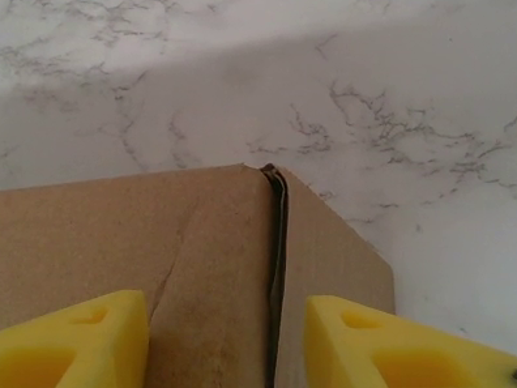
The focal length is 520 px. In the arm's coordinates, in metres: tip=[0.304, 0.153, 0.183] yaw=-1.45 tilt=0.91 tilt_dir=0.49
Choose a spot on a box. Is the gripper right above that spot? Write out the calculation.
Box: at (41, 254)
Where the gripper would land: (229, 319)
Offset right in the image: about -0.053 m
Offset up in the image: about 0.014 m
Image right, in the arm's axes = (cos(yaw), sin(yaw)) = (cos(-1.45), sin(-1.45)) = (0.121, -0.993)
Image up, in the arm's axes = (-sin(yaw), cos(yaw)) = (0.993, 0.121)
Move = offset right * image right + offset up * image up = -0.053 * (0.121, -0.993) + 0.014 * (0.993, 0.121) = (0.007, 0.054) m
New position = tip + move = (0.304, 0.153) + (0.007, 0.054) = (0.311, 0.207) m
Distance to move = sqrt(0.007^2 + 0.054^2) = 0.054 m
Lined up (within 0.02 m)? 0.054 >= 0.02, so no
